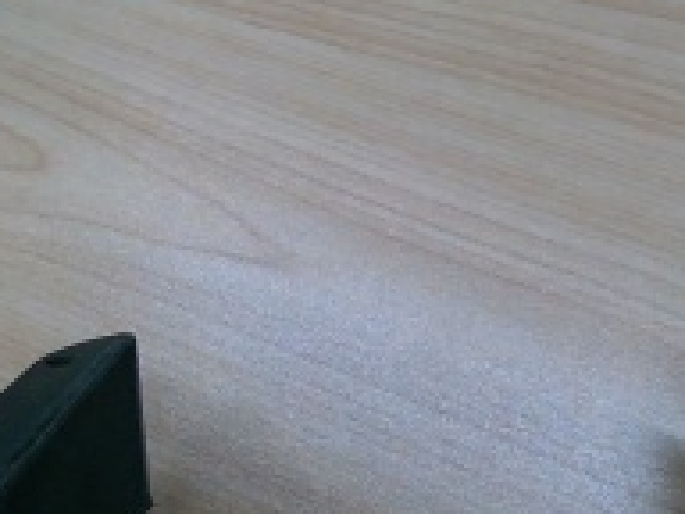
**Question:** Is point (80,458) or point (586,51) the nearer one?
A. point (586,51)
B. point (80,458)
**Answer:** B

